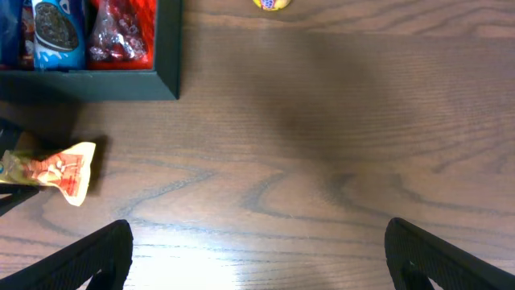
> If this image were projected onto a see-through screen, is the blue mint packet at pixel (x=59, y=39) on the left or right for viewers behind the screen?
right
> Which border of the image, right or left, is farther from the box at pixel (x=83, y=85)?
right
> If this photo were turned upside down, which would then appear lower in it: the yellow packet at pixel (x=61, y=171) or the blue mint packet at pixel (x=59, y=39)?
the blue mint packet
